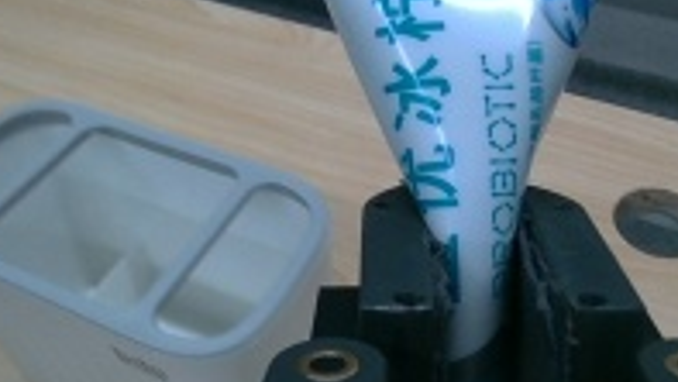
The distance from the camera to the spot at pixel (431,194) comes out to 8.8 cm.
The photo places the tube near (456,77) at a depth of 8.4 cm.
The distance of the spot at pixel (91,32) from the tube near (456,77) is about 50.5 cm.
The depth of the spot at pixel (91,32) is 54.3 cm.
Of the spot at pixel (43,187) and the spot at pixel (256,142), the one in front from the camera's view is the spot at pixel (43,187).
